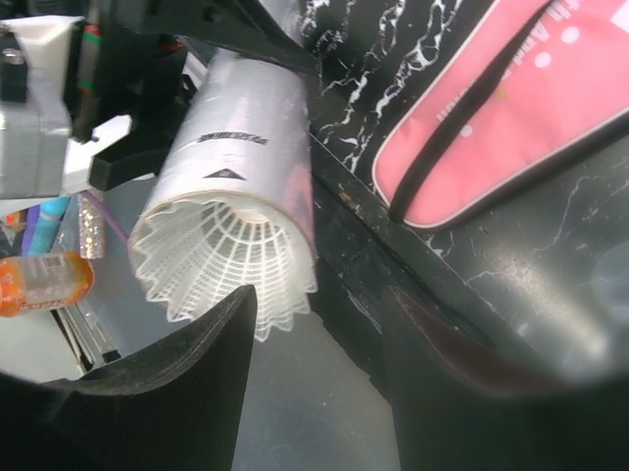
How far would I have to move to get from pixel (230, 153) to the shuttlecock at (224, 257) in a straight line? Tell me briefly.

Estimated: 0.042 metres.

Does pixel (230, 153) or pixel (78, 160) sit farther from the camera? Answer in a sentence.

The more distant is pixel (78, 160).

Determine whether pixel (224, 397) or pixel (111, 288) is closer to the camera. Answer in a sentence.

It's pixel (224, 397).

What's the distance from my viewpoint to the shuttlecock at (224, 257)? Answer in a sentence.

It's roughly 0.169 metres from the lens.

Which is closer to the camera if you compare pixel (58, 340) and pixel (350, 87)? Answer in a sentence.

Pixel (350, 87) is nearer the lens.

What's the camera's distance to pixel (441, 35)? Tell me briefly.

About 0.389 metres.

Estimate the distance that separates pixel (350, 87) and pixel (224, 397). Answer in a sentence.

That's roughly 0.402 metres.

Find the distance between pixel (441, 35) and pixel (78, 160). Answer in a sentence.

I get 0.355 metres.

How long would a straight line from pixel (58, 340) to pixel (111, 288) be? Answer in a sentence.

It's about 2.035 metres.

